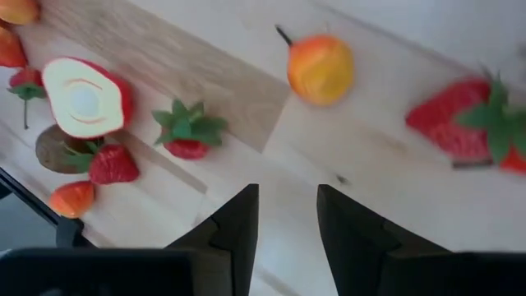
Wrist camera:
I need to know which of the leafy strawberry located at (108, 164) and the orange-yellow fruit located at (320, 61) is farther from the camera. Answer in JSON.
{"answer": "leafy strawberry"}
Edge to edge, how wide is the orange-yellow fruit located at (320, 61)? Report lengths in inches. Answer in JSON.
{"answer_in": 1.2}
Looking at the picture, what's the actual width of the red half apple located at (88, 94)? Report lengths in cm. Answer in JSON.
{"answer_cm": 5.4}
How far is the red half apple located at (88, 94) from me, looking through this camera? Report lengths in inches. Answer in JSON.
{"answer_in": 7.1}
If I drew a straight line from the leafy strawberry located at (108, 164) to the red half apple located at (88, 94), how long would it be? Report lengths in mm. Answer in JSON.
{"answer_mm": 52}
